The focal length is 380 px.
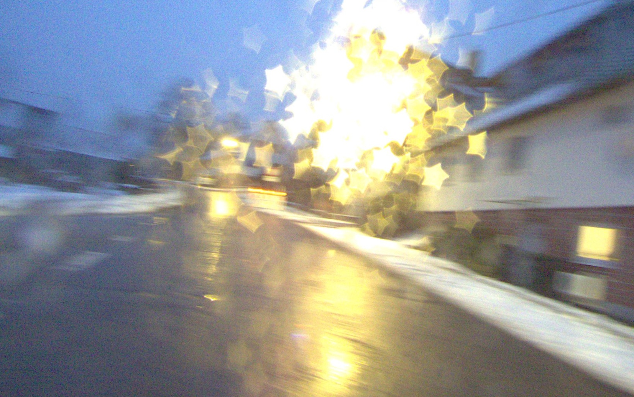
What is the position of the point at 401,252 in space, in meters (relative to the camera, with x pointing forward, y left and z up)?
(12.18, -2.77, -1.69)

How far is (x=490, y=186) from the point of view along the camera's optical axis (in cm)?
1200

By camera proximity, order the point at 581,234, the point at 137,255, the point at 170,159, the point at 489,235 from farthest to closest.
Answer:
the point at 170,159 > the point at 489,235 > the point at 581,234 > the point at 137,255

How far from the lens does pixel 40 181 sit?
93.7ft

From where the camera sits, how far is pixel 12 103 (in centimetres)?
4860

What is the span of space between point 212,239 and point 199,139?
71.2 metres

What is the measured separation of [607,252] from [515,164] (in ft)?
13.0

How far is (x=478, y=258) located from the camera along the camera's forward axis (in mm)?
10283

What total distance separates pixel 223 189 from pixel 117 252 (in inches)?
1798

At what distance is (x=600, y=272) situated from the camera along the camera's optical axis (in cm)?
774

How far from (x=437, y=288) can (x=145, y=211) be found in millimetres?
11992

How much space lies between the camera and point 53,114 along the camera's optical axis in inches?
2037

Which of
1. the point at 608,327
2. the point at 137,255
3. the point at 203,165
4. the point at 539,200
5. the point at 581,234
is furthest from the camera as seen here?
the point at 203,165

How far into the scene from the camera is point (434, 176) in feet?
52.9

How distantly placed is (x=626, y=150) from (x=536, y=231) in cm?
323

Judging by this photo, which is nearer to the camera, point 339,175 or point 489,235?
point 489,235

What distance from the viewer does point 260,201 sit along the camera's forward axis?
87.3ft

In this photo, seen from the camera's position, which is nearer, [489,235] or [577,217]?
[577,217]

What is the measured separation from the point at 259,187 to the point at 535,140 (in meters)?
19.4

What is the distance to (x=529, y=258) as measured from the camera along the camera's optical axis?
30.4 ft

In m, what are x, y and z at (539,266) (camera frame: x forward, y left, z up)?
(8.83, -5.37, -1.58)

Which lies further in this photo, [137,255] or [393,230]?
[393,230]

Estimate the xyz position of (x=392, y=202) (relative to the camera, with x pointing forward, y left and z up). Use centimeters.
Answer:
(1614, -325, -15)
